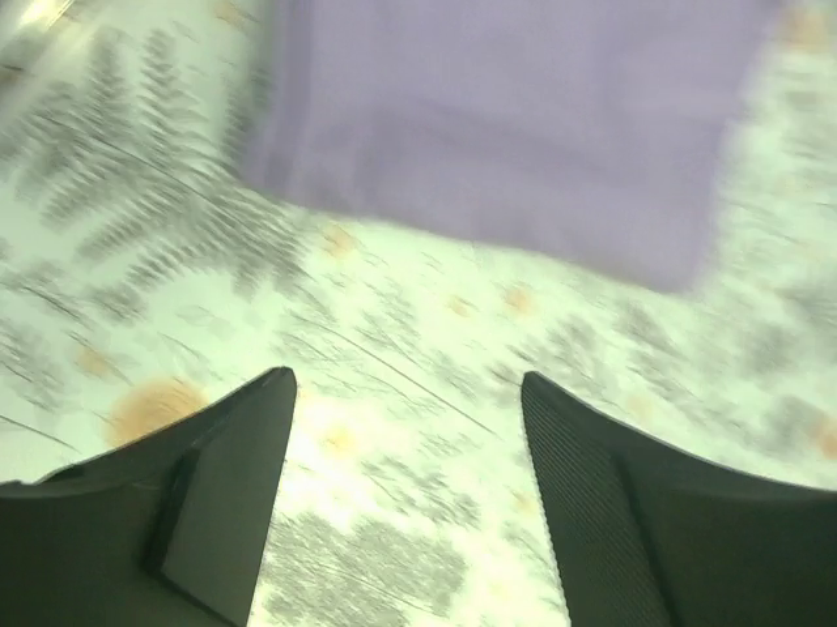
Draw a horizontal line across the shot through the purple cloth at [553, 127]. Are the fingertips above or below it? In the shot, the fingertips are below the purple cloth at [553, 127].
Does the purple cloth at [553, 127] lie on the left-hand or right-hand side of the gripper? Right for the purple cloth at [553, 127].
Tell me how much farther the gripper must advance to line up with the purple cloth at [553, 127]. About 7.0 in along the axis.
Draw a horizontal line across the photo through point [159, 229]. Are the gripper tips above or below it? The gripper tips appear below point [159, 229] in the photo.
